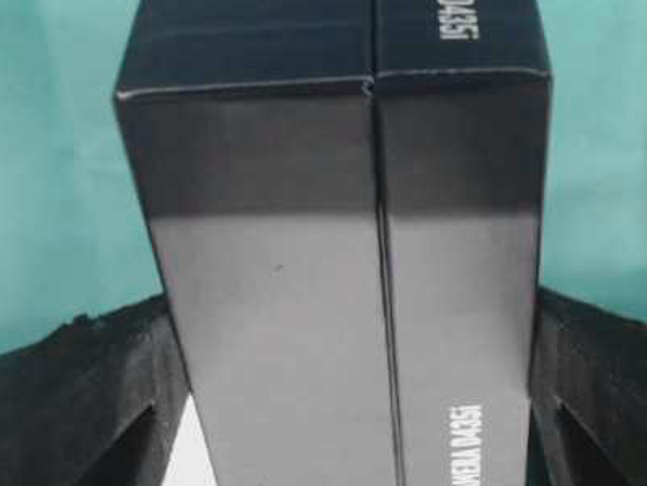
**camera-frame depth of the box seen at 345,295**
It's about 138 millimetres away.

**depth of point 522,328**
It's about 142 millimetres away.

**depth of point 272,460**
It's about 160 millimetres away.

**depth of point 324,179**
It's about 124 millimetres away.

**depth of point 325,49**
It's about 119 millimetres away.

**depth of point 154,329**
It's about 141 millimetres away.

